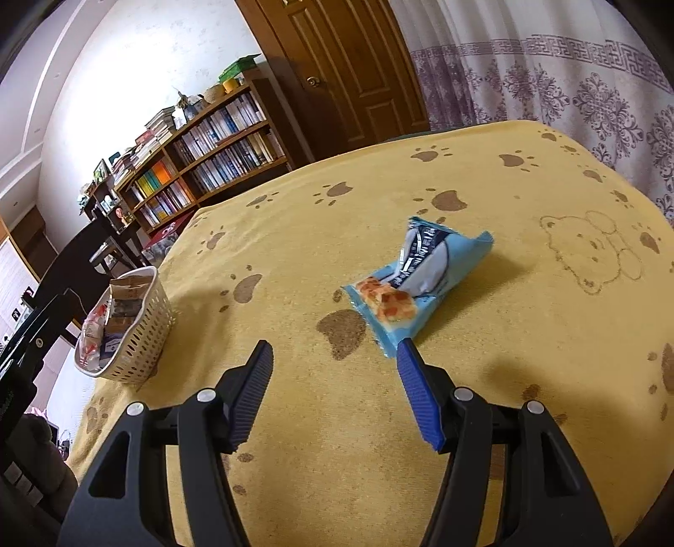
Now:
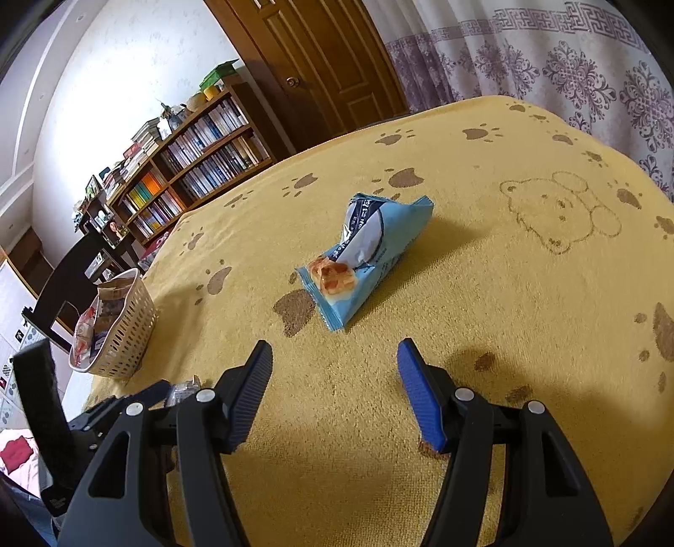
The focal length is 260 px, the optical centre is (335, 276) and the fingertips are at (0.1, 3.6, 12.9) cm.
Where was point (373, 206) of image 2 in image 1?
[438, 236]
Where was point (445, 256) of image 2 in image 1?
[494, 289]
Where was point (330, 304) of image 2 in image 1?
[387, 330]
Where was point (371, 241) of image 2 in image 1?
[436, 272]
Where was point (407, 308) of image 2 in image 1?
[462, 339]
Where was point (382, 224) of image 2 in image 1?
[448, 256]
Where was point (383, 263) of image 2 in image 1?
[441, 294]
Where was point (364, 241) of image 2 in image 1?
[429, 271]
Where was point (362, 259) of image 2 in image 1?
[424, 289]
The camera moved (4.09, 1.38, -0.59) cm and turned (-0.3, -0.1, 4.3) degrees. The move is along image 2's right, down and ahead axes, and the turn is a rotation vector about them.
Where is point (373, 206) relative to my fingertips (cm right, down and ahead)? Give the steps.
In image 1: (438, 236)
Lens distortion: too large to triangulate
Depth: about 16.7 cm
Right of the camera: about 2.5 cm
Down from the camera: about -4.7 cm
From the fingertips = (right, down, depth) - fingertips = (2.5, -4.7, 16.7) - (0.1, 3.6, 12.9) = (2.4, -8.3, 3.8) cm
Between the fingers? no
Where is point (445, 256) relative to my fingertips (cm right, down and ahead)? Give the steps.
In image 1: (494, 289)
Lens distortion: too large to triangulate
Depth: about 17.3 cm
Right of the camera: about 7.8 cm
Down from the camera: about -1.5 cm
From the fingertips = (right, down, depth) - fingertips = (7.8, -1.5, 17.3) - (0.1, 3.6, 12.9) = (7.7, -5.1, 4.4) cm
Between the fingers? no
